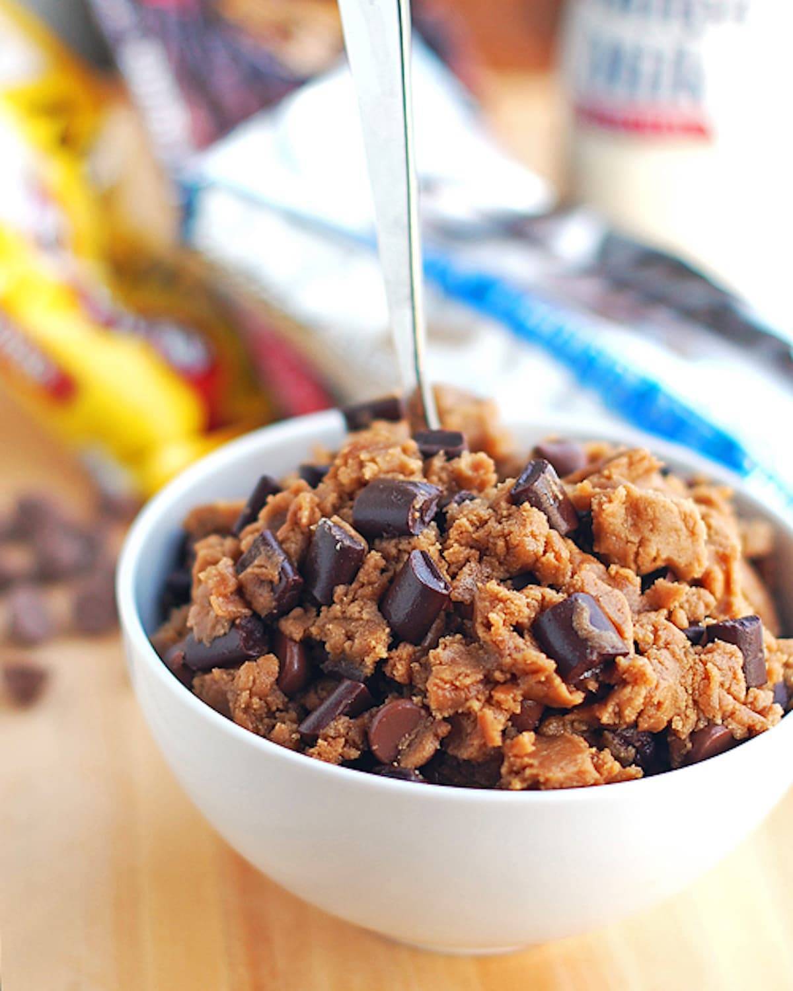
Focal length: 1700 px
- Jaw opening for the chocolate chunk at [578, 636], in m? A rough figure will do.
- 0.01 m
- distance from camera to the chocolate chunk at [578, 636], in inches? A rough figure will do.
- 10 in
